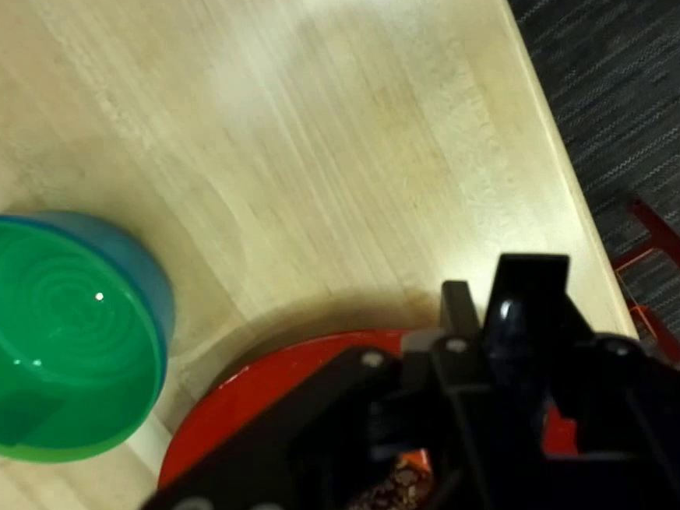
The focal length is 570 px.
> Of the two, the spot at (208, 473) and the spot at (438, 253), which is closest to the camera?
spot at (208, 473)
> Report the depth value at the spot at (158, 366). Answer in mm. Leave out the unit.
259
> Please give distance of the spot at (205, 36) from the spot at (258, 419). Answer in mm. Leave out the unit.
209
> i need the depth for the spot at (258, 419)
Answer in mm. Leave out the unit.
101
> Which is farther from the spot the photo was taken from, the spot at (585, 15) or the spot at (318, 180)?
spot at (585, 15)
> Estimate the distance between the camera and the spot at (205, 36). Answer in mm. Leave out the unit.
263
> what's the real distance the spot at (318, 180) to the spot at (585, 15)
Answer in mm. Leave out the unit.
1125
